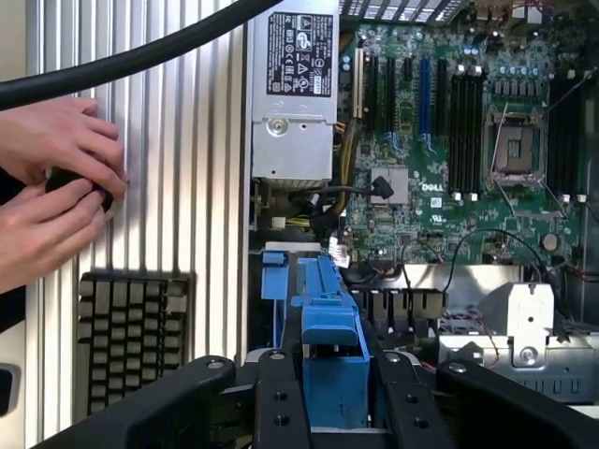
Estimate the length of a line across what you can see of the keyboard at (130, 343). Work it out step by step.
Physical size ≈ 12.2 cm
Opposite edges: (78, 342), (184, 345)
Size in the image = √((184 − 78)² + (345 − 342)²) = 106 px
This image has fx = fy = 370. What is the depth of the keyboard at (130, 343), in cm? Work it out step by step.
Depth = focal length × physical size / size in the image = 370 × 12.2 / 106 = 42.6 cm
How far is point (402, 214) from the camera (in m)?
0.45
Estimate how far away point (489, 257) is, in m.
0.44
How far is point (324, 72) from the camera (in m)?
0.29
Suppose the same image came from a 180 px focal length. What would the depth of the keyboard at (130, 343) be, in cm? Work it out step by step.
Depth = focal length × physical size / size in the image = 180 × 12.2 / 106 = 20.7 cm
